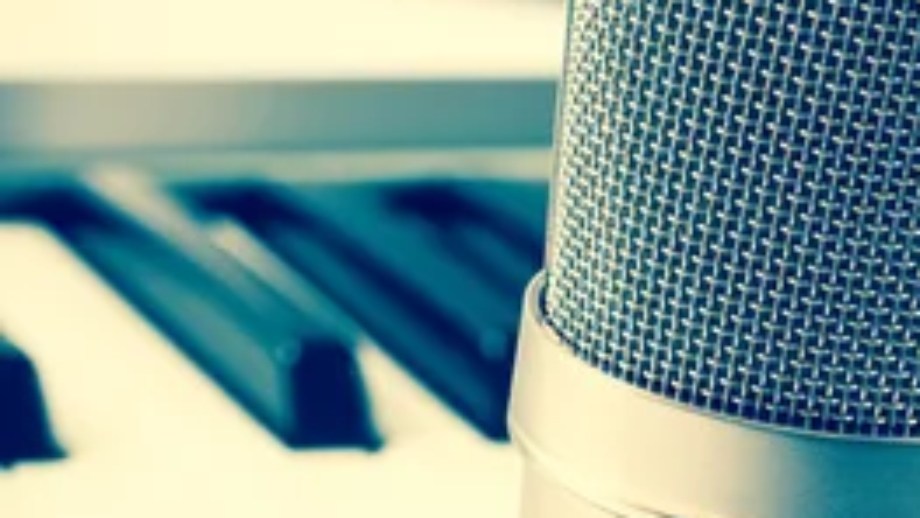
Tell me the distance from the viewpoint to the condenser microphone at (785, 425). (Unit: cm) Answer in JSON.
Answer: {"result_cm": 39.7}
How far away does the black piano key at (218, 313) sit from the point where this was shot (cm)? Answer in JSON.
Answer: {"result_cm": 63.8}
